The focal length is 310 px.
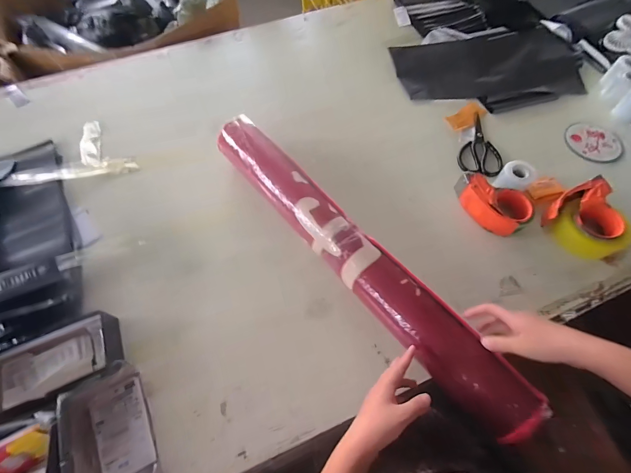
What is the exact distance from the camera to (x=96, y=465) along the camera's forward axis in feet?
1.583

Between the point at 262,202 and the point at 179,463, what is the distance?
1.615 ft

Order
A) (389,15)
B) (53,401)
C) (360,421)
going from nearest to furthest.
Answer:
(360,421) < (53,401) < (389,15)

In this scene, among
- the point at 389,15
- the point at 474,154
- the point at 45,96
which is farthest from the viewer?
the point at 389,15

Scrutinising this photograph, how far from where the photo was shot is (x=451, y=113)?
0.847m

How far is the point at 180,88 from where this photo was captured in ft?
3.126

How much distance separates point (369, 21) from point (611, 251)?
97.2cm

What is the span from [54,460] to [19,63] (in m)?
1.284

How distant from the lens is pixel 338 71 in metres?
0.972

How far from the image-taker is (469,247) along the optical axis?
66.7cm

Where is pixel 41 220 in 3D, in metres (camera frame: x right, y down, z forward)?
(-0.614, -0.035, 0.690)

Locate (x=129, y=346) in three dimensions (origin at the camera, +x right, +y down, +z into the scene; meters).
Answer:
(-0.349, 0.206, 0.577)

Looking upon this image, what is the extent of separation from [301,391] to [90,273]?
1.607 feet

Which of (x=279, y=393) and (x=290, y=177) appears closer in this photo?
(x=279, y=393)

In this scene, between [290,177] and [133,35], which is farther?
[133,35]

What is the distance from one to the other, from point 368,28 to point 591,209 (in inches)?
33.30

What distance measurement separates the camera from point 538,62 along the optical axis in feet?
2.952

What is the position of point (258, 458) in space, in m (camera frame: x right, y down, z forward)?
(-0.091, 0.355, 0.493)

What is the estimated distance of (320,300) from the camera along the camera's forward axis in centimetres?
60.4

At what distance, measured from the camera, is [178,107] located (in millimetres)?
927

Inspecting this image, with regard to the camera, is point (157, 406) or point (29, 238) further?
point (29, 238)

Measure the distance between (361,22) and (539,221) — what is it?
85.9 centimetres

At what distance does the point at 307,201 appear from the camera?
23.56 inches
